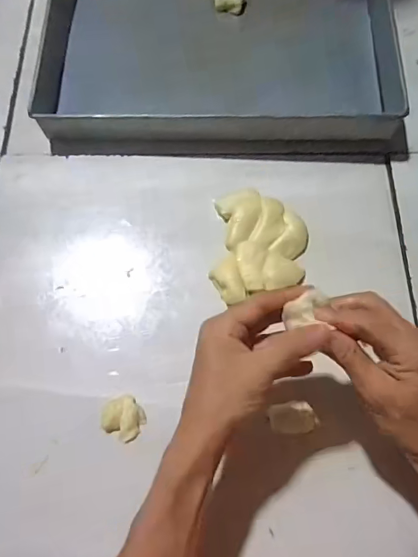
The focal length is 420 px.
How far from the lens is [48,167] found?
528 mm

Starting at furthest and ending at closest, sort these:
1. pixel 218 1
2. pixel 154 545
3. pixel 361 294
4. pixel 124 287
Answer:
pixel 218 1 → pixel 124 287 → pixel 361 294 → pixel 154 545

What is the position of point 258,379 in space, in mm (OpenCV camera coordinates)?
(34, 69, 291)

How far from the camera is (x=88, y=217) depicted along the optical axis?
19.87 inches

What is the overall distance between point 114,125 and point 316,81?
11.06 inches

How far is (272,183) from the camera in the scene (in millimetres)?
508

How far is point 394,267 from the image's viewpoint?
483mm

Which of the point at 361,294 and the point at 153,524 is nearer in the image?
the point at 153,524

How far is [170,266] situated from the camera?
490mm

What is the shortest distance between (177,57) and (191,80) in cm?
4.5

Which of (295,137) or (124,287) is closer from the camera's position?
(124,287)

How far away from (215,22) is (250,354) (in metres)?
0.546

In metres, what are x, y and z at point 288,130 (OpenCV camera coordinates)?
(0.104, -0.193, 0.539)

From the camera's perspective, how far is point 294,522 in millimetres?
401

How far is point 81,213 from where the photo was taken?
0.506 metres

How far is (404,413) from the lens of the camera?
0.296 meters

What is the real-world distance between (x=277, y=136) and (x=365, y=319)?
1.055 ft

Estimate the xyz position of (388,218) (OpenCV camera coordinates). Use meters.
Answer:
(0.216, -0.072, 0.503)

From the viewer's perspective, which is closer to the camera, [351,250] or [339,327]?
[339,327]

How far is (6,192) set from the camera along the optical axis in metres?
0.512

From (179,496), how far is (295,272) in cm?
27.2

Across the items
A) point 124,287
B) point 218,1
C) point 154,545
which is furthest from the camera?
point 218,1

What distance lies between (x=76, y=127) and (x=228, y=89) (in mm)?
222
